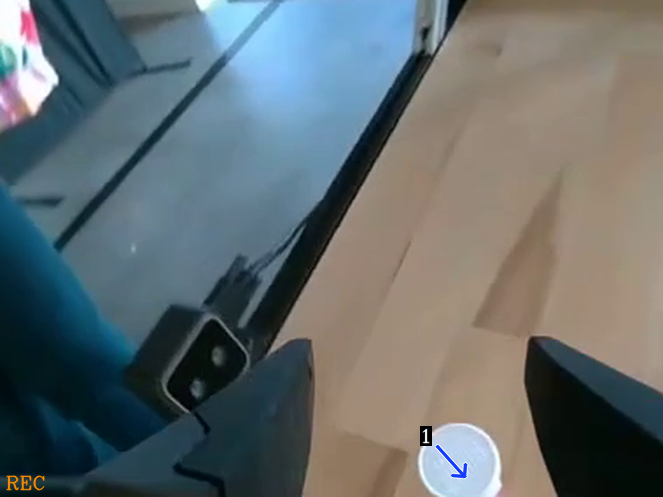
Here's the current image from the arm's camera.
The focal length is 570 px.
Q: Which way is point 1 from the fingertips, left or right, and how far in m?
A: Right 0.017 m.
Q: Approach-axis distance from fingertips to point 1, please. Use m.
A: 0.046 m.
